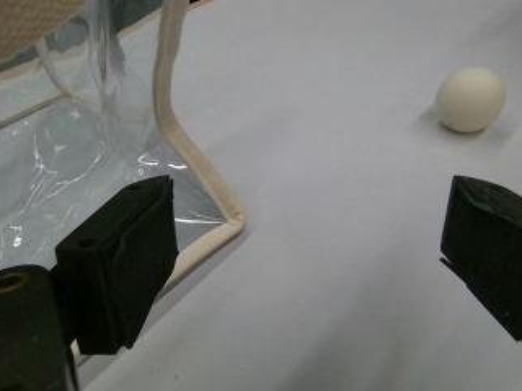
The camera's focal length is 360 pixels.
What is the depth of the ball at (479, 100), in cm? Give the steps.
Real size ≈ 4.0 cm
Opposite edges: (436, 100), (504, 100)
Size in pixels = 504 − 436 = 68 px
Depth = focal length × real size / size in pixels = 360 × 4.0 / 68 = 21.2 cm
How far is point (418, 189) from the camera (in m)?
0.20
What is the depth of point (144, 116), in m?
0.28
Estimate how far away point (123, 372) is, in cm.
14.1
